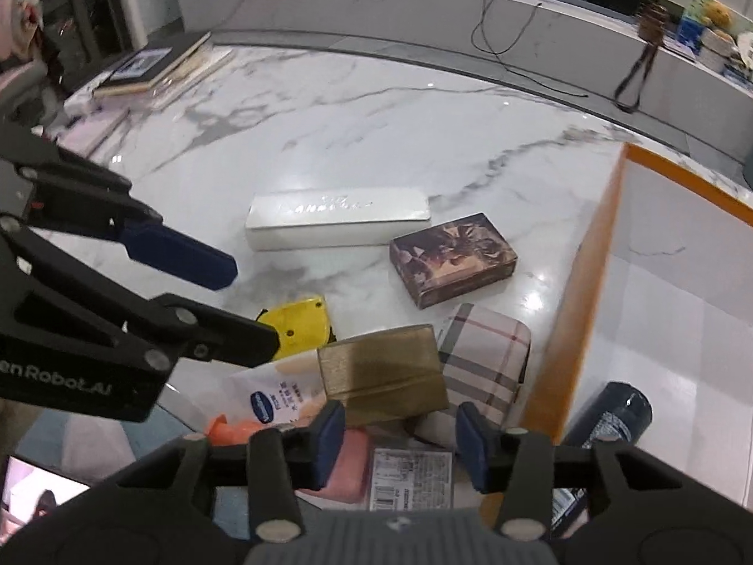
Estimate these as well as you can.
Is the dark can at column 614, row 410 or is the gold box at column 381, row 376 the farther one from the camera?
The dark can.

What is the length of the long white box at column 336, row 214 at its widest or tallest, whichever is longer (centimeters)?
~15.6 cm.

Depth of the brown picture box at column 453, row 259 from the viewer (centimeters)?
~31.5 cm.

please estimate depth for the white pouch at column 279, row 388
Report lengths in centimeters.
~24.9 cm.

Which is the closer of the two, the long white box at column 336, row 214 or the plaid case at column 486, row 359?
The plaid case.

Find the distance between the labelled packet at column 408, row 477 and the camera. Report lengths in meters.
~0.203 m.

